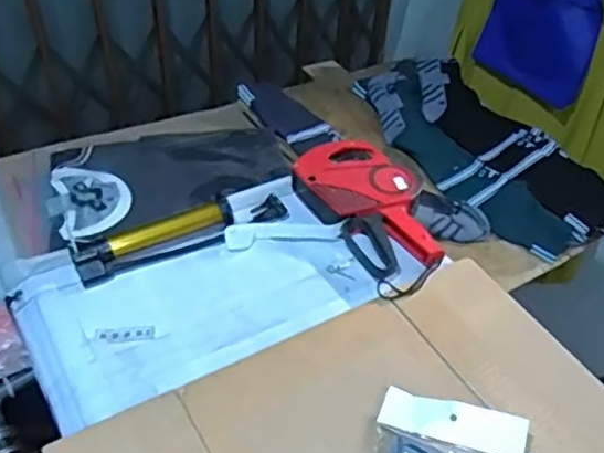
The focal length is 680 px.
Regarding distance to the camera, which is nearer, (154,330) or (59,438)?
(59,438)

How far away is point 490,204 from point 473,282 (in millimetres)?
317

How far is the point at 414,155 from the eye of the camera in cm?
116.3

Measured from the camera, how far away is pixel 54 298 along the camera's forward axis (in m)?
0.767

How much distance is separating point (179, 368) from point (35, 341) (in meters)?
0.159

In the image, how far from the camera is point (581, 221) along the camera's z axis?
1.042m

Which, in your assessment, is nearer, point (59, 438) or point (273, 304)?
point (59, 438)

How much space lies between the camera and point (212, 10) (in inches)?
78.64

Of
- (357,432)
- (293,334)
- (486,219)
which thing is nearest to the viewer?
(357,432)

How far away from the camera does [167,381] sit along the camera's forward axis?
69.7 centimetres

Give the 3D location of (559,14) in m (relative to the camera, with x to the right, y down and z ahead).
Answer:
(0.513, -0.422, 1.346)

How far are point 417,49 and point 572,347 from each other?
974mm

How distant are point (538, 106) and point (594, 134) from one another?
176 mm

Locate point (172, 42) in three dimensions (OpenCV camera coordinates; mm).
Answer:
(-359, -515, 1993)

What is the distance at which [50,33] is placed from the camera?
1864mm

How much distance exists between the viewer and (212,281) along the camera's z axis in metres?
0.803

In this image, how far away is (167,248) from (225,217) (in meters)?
0.079

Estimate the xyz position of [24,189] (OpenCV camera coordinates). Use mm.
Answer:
(-404, -53, 1048)

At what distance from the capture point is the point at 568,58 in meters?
1.393

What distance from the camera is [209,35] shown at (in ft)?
6.655

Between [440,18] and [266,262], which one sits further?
[440,18]

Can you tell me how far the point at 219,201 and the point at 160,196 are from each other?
0.701 ft

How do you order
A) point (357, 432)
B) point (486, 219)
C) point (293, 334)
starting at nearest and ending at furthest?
point (357, 432)
point (293, 334)
point (486, 219)
